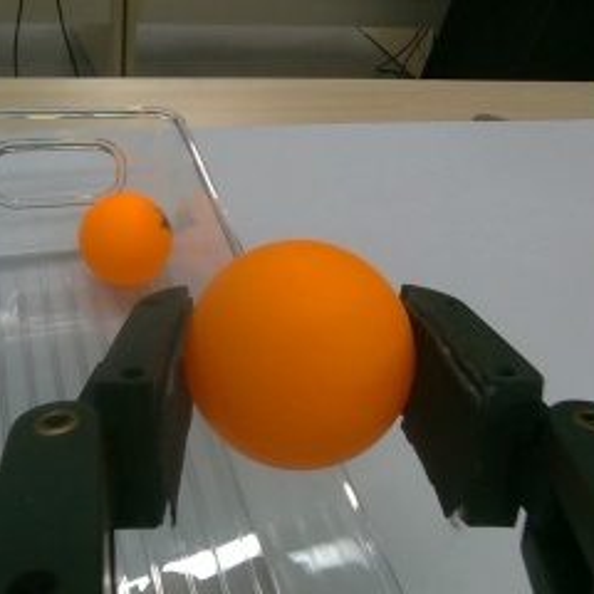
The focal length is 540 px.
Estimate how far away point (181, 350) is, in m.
0.088
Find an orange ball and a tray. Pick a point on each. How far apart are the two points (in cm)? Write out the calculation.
Orange ball: at (124, 228), depth ≈ 22.2 cm
Tray: at (3, 318), depth ≈ 22.6 cm
Offset in the image plane ≈ 6.4 cm
Depth offset = 22.6 - 22.2 = 0.4 cm
Total distance = sqrt(offset in the image plane^2 + depth offset^2) = sqrt(6.4^2 + 0.4^2) = 6.4 cm
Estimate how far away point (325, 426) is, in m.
0.078
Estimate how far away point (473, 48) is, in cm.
133.5
